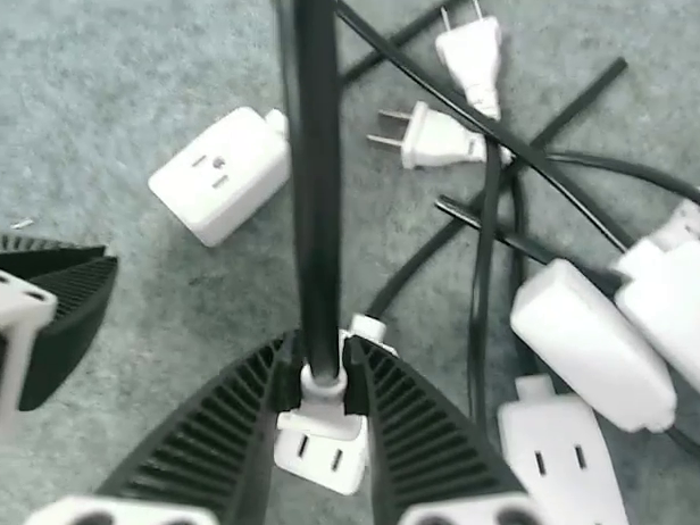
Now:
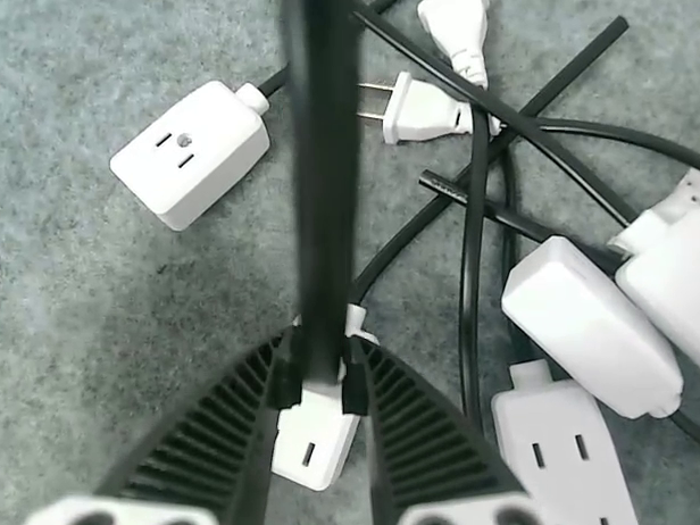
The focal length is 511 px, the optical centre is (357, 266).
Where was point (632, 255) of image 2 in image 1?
[630, 278]
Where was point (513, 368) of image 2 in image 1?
[518, 381]
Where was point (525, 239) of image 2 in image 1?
[532, 261]
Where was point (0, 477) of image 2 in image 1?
[39, 475]
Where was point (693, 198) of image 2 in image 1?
[687, 228]
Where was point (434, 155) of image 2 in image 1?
[448, 180]
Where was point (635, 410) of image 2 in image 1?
[632, 423]
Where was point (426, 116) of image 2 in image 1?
[441, 144]
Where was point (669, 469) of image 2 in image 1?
[662, 477]
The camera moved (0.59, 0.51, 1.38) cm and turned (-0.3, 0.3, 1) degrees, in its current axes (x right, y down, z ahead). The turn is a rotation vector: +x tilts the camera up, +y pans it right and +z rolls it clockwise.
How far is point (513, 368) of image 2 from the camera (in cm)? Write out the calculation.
Same point in image 1: (518, 381)
Lens distortion: small
With the camera's turn undone = (518, 381) rotated by (0.3, -0.3, -1) degrees = (517, 375)
Disparity in y = 375 − 368 = 7 px, too small to triangulate
Depth by eye ≈ 15.9 cm
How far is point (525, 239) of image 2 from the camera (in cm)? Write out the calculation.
Same point in image 1: (532, 261)
Lens distortion: small
With the camera's turn undone = (532, 261) rotated by (0.3, -0.3, -1) degrees = (529, 255)
Disparity in y = 255 − 239 = 16 px
Pixels from centre = 255 − 266 = -11 px
Depth = (focal length × move down − pixels from centre × move ahead) ÷ disparity = (511 × 0.51 − (-11) × 1.38) ÷ 16 = (260.61 − (-15.18)) ÷ 16 = 275.79 ÷ 16 = 17.2 cm
